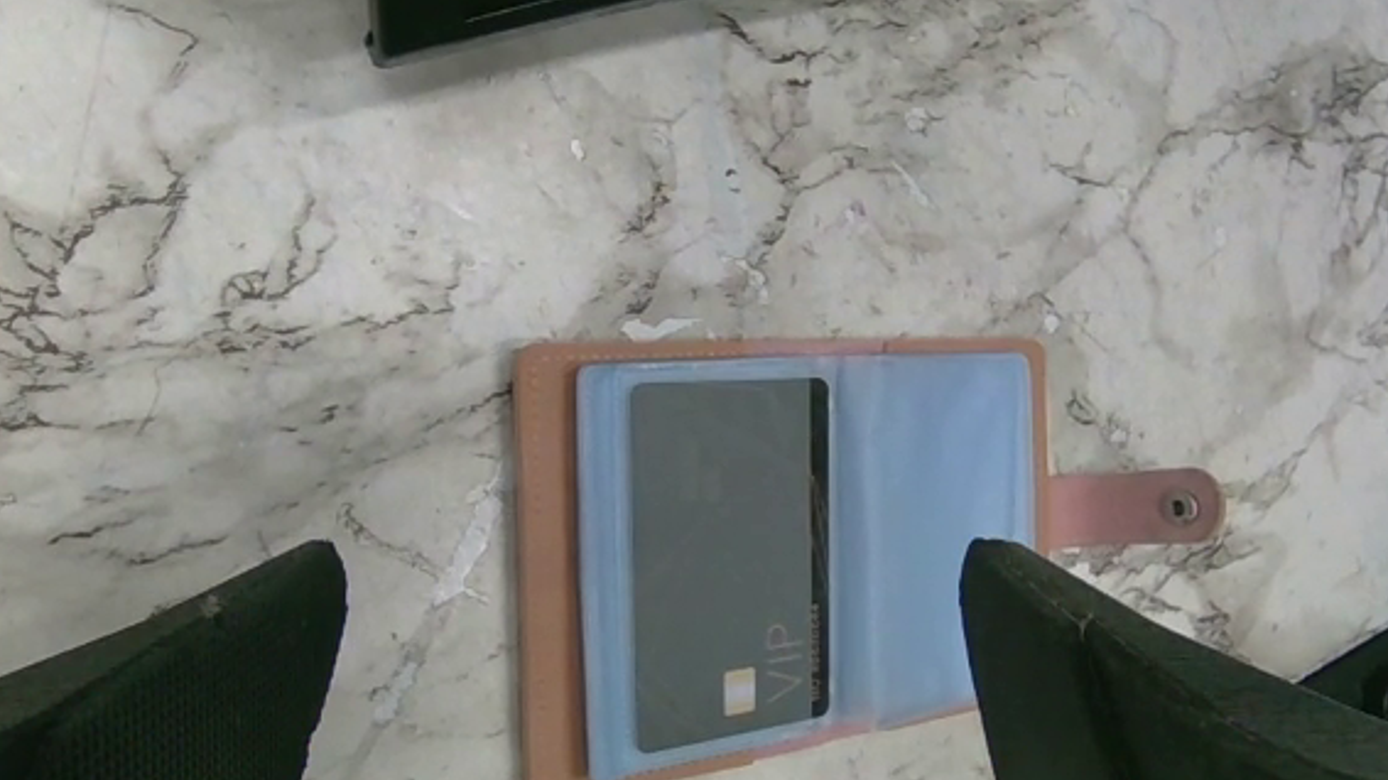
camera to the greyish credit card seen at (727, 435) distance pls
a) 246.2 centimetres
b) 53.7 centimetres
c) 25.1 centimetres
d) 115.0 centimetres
c)
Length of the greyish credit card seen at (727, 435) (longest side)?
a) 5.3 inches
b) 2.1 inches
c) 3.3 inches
c)
